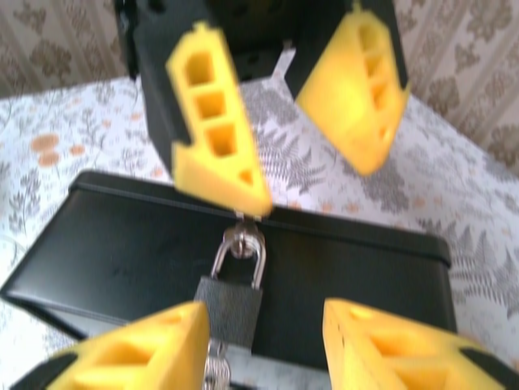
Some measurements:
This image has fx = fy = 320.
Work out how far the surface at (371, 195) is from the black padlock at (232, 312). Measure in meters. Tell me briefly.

0.341 m or so.

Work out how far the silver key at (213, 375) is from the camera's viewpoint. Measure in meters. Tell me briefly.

0.138 m.

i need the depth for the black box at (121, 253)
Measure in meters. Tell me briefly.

0.173 m from the camera.

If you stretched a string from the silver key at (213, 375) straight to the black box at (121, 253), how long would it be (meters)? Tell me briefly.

Straight line: 0.081 m.

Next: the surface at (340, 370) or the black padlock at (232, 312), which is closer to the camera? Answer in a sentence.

Pretty sure it's the surface at (340, 370).

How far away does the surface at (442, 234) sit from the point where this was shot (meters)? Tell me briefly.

Somewhere near 0.403 m.

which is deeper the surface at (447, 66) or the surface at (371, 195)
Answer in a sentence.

The surface at (447, 66) is farther.

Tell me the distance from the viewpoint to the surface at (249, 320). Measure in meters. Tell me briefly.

Roughly 0.143 m from the viewpoint.

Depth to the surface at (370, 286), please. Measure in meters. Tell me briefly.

Around 0.168 m.

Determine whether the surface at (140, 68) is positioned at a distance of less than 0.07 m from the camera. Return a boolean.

false

